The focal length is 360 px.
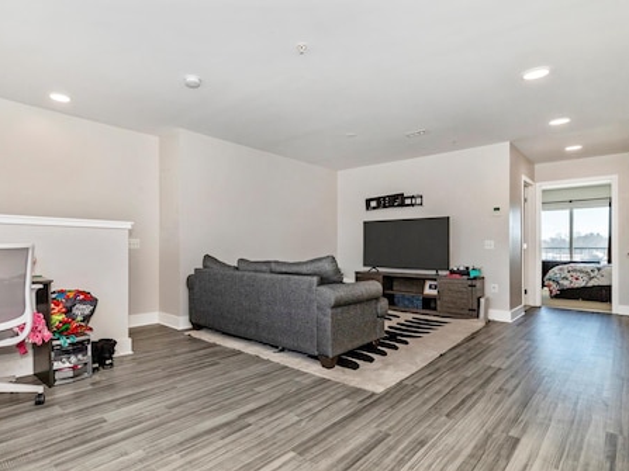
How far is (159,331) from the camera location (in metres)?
4.20

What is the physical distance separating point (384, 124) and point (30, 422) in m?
4.43

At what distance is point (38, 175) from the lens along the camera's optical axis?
3590 millimetres

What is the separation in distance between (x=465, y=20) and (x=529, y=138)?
345cm

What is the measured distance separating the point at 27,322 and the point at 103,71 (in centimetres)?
213

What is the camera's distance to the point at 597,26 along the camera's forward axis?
2.65 meters

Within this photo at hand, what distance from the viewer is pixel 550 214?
410 inches

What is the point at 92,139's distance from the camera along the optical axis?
4.05 metres

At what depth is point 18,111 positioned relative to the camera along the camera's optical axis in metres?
3.42

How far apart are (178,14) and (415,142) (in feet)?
13.0

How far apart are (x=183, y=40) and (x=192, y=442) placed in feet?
8.59

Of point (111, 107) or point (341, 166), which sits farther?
point (341, 166)

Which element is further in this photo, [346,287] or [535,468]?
[346,287]

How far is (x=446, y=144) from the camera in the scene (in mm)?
5561

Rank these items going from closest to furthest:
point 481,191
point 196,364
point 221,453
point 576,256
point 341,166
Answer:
point 221,453
point 196,364
point 481,191
point 341,166
point 576,256

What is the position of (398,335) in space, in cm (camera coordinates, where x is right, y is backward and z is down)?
(93, -433, 116)

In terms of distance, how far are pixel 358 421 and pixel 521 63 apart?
301 cm

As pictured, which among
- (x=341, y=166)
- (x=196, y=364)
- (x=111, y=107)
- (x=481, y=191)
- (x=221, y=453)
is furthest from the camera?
(x=341, y=166)

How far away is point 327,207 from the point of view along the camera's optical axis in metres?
7.14

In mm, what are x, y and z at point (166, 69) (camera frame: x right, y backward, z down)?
(-1270, -2893, -1405)

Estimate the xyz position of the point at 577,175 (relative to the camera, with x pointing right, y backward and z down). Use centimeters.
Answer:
(432, -671, -102)

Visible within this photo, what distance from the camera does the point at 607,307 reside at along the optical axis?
6906 millimetres

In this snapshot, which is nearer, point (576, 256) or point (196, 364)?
point (196, 364)
